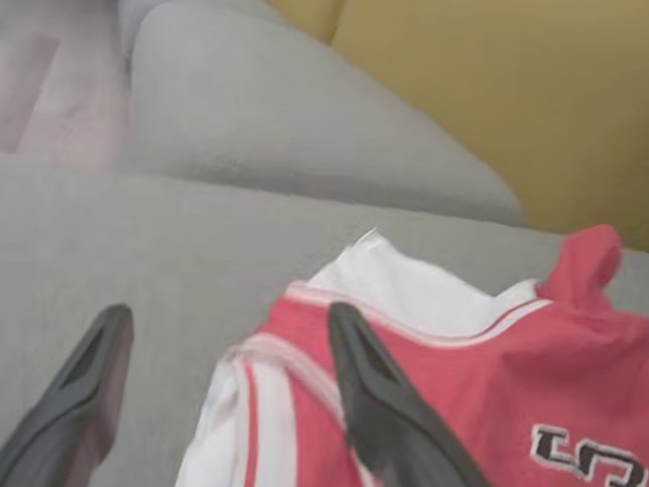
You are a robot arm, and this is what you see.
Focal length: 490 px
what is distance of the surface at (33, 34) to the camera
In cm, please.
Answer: 189.3cm
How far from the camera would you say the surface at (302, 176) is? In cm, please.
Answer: 61.6cm
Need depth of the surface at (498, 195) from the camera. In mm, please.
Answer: 784mm
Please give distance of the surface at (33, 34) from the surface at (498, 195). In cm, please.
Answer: 198.9cm
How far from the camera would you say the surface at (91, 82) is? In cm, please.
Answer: 164.3cm
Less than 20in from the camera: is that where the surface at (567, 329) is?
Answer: Yes
